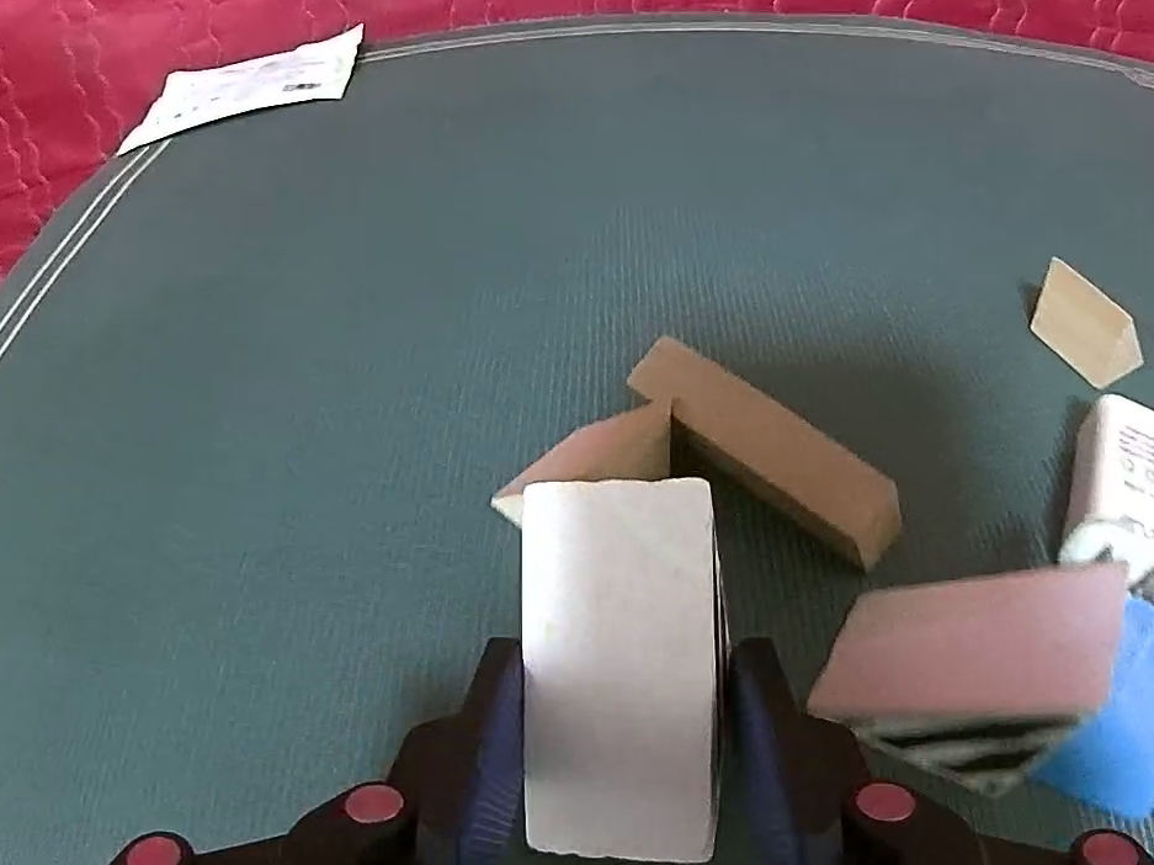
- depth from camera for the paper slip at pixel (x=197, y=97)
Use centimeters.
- Somewhere near 36.9 centimeters.
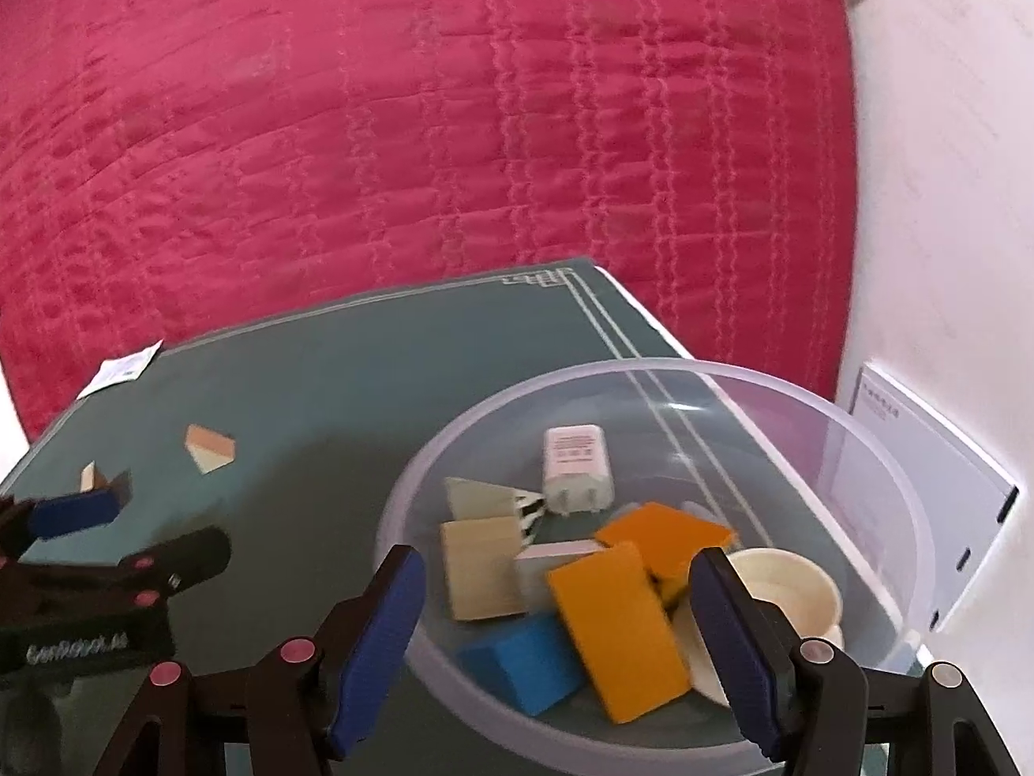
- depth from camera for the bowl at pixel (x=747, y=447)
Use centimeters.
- Somewhere near 25.8 centimeters.
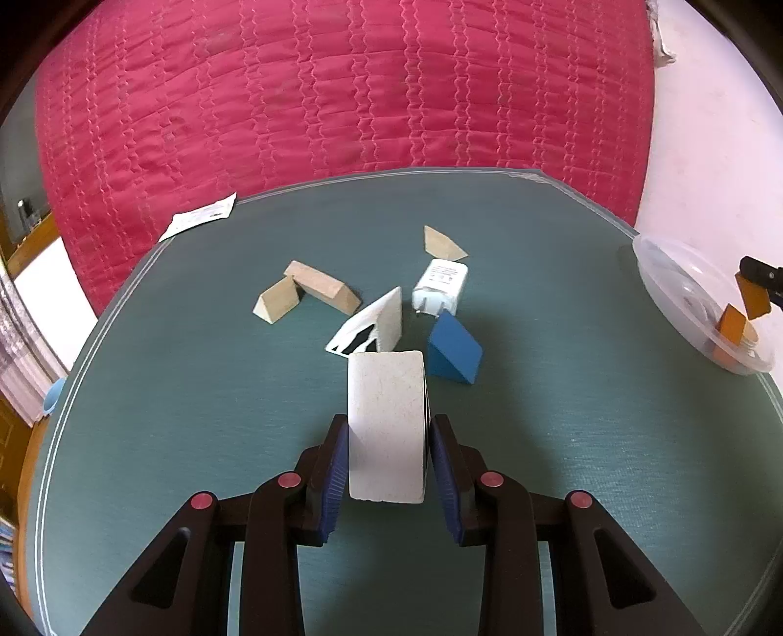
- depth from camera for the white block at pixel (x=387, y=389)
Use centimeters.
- Somewhere near 11.2 centimeters.
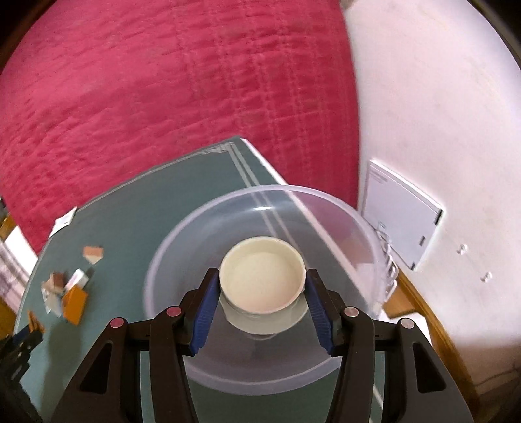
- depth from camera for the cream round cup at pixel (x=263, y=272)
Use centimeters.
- Somewhere near 11.9 centimeters.
